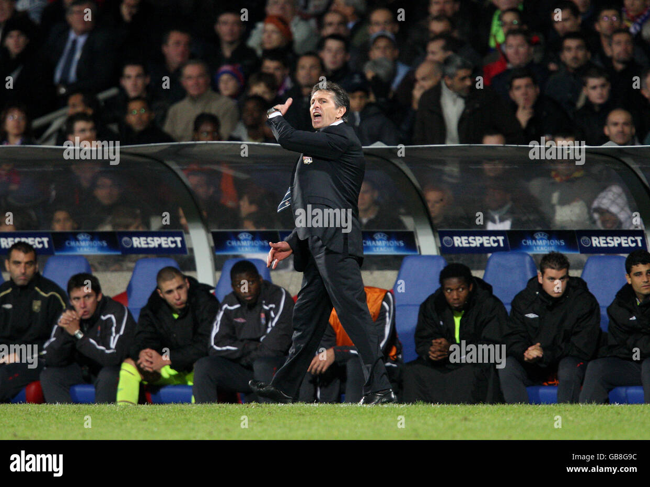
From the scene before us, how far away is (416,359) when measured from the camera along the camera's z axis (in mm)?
16657

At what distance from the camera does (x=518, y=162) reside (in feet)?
56.8

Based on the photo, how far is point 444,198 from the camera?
18.7 metres

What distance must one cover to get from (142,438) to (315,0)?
16.1 meters

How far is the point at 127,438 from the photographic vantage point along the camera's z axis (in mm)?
10030

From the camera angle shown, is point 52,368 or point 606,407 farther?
point 52,368

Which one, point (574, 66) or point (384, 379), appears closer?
point (384, 379)

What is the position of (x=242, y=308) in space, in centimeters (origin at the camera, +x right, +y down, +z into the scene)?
(-70, 55, 1691)

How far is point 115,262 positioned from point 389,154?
442 cm

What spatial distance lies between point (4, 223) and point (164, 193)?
192cm

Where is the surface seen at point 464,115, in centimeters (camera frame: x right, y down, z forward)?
(137, -126, 1975)

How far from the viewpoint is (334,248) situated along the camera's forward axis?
1143 centimetres

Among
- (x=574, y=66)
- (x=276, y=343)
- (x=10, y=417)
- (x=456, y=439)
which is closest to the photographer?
(x=456, y=439)

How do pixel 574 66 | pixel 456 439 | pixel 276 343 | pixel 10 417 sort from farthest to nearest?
1. pixel 574 66
2. pixel 276 343
3. pixel 10 417
4. pixel 456 439

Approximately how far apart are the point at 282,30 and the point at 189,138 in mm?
2917

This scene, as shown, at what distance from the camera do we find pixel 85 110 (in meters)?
21.7

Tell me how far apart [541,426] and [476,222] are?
8.87 metres

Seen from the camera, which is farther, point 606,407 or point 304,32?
point 304,32

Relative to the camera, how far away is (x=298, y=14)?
2530 cm

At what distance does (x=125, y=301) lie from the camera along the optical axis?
19124 mm

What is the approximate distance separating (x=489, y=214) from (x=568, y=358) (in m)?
3.55

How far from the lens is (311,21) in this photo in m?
25.2

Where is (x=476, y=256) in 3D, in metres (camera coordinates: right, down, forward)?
(1.43, 0.12, 19.06)
